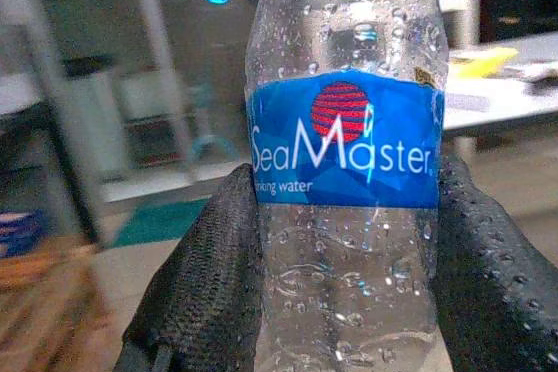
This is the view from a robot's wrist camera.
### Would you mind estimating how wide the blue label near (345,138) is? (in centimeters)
2.5 cm

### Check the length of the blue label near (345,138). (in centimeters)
3.9 cm

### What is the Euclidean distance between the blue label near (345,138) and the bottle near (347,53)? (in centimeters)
1.7 cm

